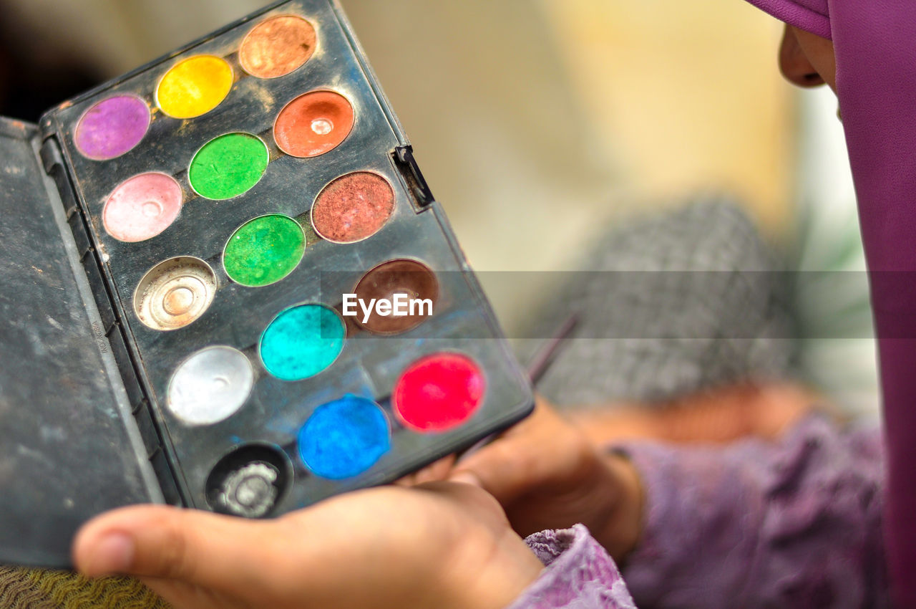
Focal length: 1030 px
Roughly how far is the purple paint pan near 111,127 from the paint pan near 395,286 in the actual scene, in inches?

4.2 inches

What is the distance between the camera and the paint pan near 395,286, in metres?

0.288 metres

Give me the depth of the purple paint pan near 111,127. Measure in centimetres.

31.9 centimetres

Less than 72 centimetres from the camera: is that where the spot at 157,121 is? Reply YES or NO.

YES

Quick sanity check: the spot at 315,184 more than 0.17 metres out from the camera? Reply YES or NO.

YES

